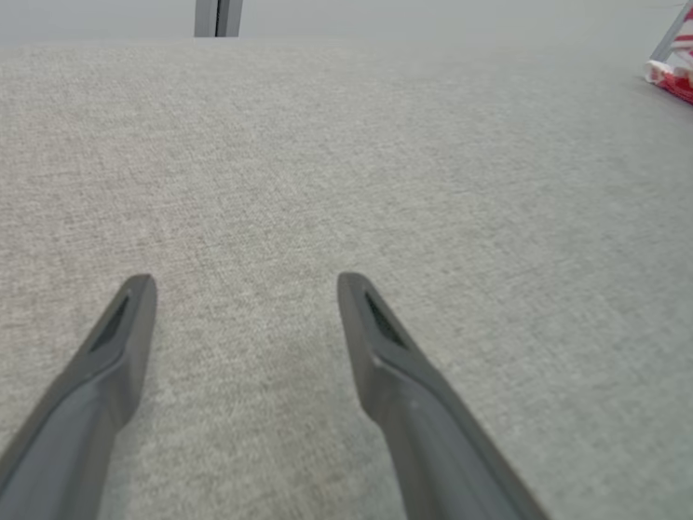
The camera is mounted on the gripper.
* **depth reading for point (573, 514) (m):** 0.113
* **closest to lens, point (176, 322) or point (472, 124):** point (176, 322)
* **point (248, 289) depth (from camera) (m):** 0.127
